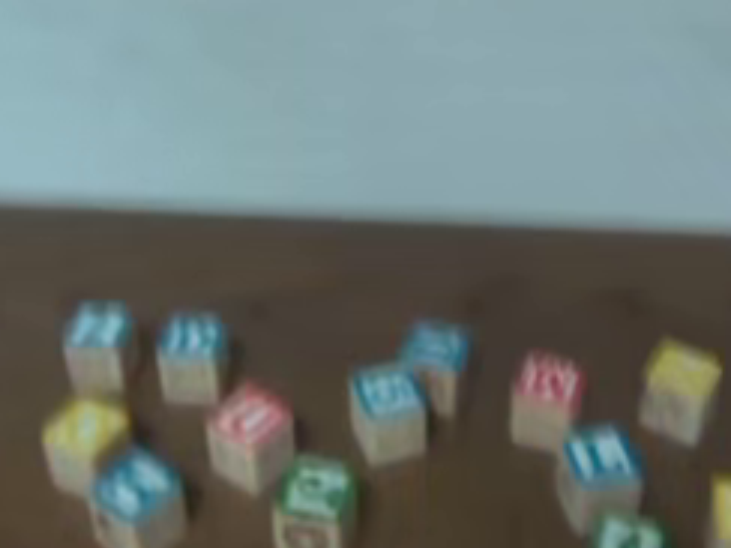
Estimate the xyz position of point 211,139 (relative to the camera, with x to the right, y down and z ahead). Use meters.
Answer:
(-0.103, -0.092, 0.659)

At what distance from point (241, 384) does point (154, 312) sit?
0.086 m

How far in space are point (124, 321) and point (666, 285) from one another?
32.8 cm

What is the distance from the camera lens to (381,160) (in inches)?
25.78

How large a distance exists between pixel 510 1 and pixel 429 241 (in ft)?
0.551

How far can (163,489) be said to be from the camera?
44.2cm

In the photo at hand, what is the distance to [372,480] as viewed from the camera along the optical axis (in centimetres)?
48.4

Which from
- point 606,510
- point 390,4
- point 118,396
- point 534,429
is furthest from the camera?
point 390,4

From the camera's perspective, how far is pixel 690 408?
1.603 feet

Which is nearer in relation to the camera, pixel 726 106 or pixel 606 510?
pixel 606 510

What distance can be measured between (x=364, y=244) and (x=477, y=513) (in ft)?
0.767

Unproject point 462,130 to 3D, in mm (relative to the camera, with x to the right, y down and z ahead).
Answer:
(65, -96, 636)

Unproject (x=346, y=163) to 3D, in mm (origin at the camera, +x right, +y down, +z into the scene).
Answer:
(-12, -76, 659)

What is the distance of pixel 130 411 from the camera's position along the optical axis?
0.528m

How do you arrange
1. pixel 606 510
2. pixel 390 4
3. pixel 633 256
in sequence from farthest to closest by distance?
pixel 633 256 > pixel 390 4 > pixel 606 510

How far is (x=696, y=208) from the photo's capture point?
65.3 cm

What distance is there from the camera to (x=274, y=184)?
2.211 ft

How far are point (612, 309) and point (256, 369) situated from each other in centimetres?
21.5

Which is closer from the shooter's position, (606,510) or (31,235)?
(606,510)

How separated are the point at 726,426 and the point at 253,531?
245 mm

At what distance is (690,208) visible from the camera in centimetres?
65.4

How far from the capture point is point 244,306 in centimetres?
59.8

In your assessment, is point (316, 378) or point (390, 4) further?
point (390, 4)
